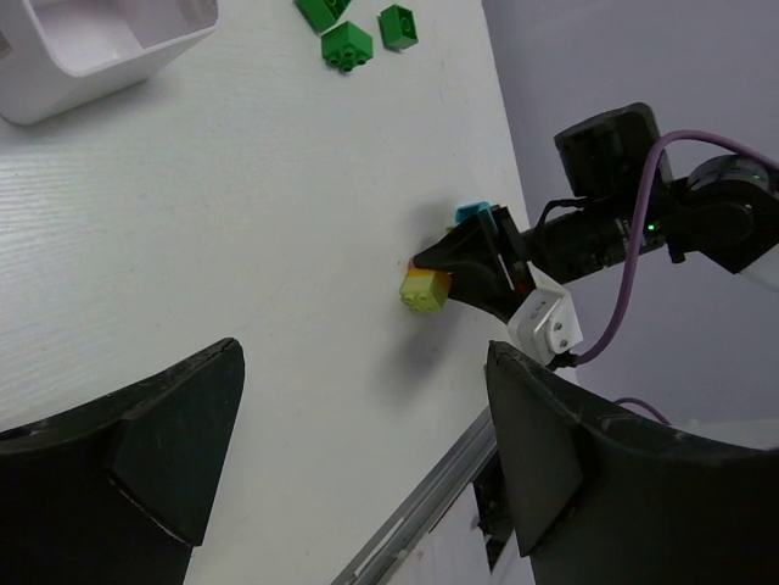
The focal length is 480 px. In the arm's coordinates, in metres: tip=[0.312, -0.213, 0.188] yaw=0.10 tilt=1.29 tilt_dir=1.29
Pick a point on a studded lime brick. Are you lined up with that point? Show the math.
Studded lime brick: pixel (396, 21)
Where the gripper would land if lowered vertically: (114, 370)
Error right in the picture ≈ 0.203 m
Error up in the picture ≈ 0.347 m
Picture right, in the arm's axes = (cos(yaw), sin(yaw)) = (cos(0.10), sin(0.10)) = (0.995, 0.100)
Picture up, in the arm's axes = (-sin(yaw), cos(yaw)) = (-0.100, 0.995)
Move = error right × picture right + error up × picture up = 0.203 × (0.995, 0.100) + 0.347 × (-0.100, 0.995) = (0.167, 0.366) m
Target = tip + move = (0.312, -0.213) + (0.167, 0.366) = (0.479, 0.153) m
Length of the move = √(0.167² + 0.366²) = 0.402 m
Lined up (within 0.02 m)? 0.402 ≥ 0.02, so no
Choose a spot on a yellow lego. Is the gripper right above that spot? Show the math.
Yellow lego: pixel (426, 287)
Where the gripper would land if lowered vertically: (114, 370)
Error right in the picture ≈ 0.254 m
Error up in the picture ≈ 0.090 m
Picture right, in the arm's axes = (cos(yaw), sin(yaw)) = (cos(0.10), sin(0.10)) = (0.995, 0.100)
Picture up, in the arm's axes = (-sin(yaw), cos(yaw)) = (-0.100, 0.995)
Move = error right × picture right + error up × picture up = 0.254 × (0.995, 0.100) + 0.090 × (-0.100, 0.995) = (0.244, 0.115) m
Target = tip + move = (0.312, -0.213) + (0.244, 0.115) = (0.556, -0.098) m
Length of the move = √(0.244² + 0.115²) = 0.270 m
Lined up (within 0.02 m)? 0.270 ≥ 0.02, so no
